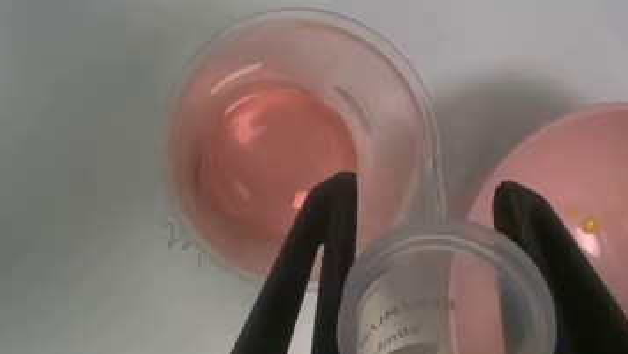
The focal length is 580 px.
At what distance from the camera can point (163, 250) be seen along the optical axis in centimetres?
26.1

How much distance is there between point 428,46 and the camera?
0.921ft

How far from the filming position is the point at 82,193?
257mm

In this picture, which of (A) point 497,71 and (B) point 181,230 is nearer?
(B) point 181,230

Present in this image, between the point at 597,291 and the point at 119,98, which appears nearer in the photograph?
the point at 597,291

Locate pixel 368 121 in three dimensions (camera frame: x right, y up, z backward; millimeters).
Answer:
(27, 26, -275)

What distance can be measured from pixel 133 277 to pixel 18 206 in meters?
0.06

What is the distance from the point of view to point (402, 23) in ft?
0.92

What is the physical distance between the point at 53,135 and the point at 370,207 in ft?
0.46

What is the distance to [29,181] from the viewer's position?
25.5 centimetres

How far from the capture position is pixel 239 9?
0.882 feet

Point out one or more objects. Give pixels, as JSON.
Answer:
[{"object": "beaker", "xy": [292, 138]}]

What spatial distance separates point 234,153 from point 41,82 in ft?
0.27

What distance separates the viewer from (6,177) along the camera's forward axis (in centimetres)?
25.4

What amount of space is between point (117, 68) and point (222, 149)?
55 millimetres

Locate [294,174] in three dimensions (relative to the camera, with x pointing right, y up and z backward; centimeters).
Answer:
(-0.8, 0.1, -26.7)

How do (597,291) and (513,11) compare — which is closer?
(597,291)

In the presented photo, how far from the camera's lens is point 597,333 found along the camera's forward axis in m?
0.08
